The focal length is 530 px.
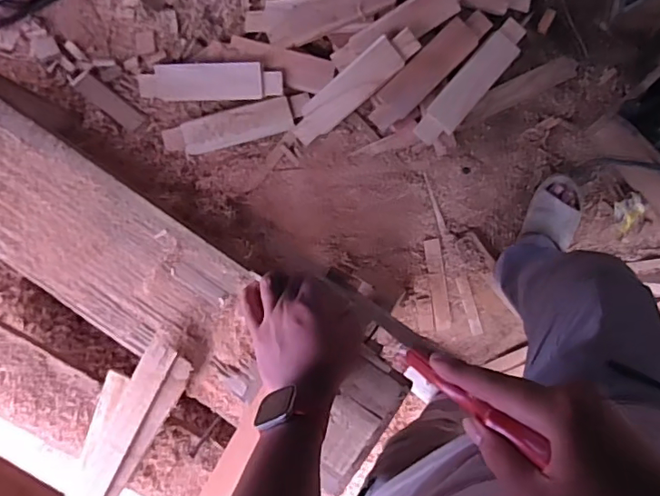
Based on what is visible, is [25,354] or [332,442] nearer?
[332,442]

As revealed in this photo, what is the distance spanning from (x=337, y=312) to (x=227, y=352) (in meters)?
0.138

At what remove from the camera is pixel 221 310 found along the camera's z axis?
629mm

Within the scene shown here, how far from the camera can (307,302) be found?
1.819ft

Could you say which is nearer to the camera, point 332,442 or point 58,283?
point 332,442

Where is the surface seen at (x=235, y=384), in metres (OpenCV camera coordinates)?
(-0.100, 0.152, 0.604)

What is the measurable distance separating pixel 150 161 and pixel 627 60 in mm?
1131

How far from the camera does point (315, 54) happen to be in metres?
1.250

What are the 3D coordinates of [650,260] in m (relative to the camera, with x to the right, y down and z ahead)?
(0.768, 0.029, 1.180)

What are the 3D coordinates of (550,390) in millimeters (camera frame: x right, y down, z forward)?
(131, 84, 296)

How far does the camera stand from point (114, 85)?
133.6cm

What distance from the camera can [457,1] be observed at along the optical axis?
1.179 metres

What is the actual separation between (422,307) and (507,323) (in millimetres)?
218

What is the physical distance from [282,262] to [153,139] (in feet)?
1.410

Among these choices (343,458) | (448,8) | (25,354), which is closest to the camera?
(343,458)

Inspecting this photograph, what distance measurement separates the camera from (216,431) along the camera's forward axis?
0.638 meters

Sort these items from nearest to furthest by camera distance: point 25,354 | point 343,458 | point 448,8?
point 343,458 < point 25,354 < point 448,8

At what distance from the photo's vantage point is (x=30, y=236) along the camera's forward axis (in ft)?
2.198

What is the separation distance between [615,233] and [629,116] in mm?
318

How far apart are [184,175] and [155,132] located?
0.444 feet

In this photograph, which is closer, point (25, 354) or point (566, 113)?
point (25, 354)

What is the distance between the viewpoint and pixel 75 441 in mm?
650

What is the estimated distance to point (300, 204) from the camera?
1283 millimetres
